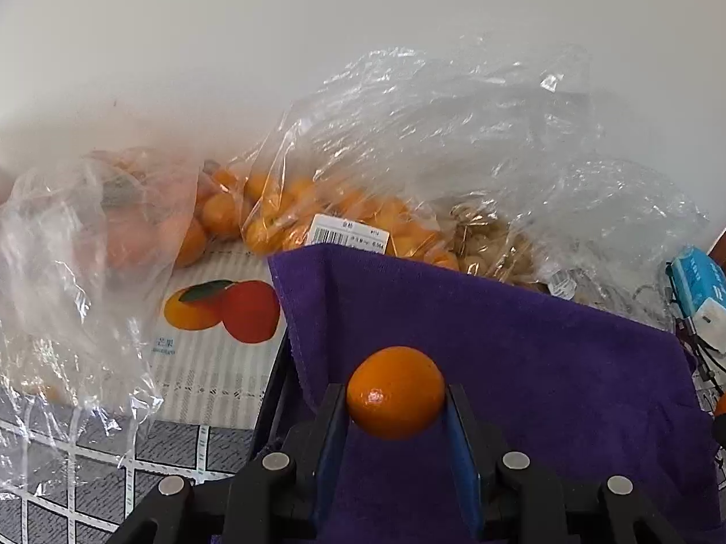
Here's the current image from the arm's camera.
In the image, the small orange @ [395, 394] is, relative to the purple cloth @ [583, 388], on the left.
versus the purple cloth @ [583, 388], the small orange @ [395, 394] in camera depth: closer
